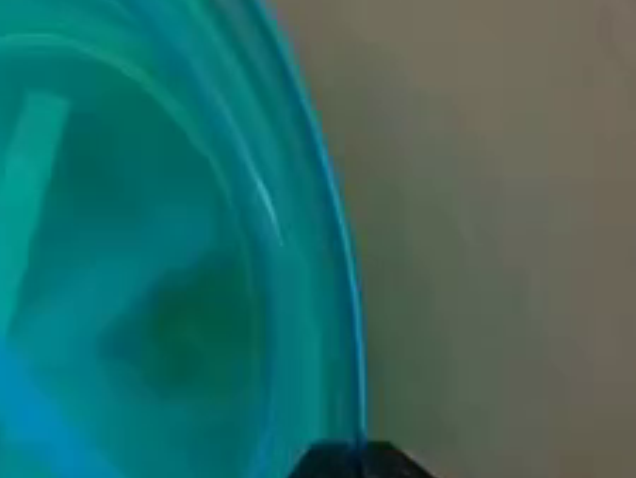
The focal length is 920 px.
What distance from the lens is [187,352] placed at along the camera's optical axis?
0.155m

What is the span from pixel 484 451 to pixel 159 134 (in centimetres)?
16.6

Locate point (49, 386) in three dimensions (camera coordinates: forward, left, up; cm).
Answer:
(16.0, 4.8, -2.6)

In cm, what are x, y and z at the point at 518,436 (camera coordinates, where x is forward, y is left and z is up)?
(27.3, -6.0, -6.0)

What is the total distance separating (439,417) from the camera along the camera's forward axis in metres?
0.288

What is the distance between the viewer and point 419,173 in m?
0.307

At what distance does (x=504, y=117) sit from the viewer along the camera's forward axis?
0.294 metres

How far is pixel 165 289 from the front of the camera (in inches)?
6.18

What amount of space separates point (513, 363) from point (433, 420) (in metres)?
0.032

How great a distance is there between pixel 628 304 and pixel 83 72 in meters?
0.171

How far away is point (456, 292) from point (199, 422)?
15.4 centimetres

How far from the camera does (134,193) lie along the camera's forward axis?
15.8cm

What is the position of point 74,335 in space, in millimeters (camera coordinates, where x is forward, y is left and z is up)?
(160, 43, -17)

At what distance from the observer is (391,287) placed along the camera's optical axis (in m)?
0.306

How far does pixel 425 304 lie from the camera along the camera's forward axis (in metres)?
0.298

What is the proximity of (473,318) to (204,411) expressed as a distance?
5.95 inches

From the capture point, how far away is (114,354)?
15.9 centimetres
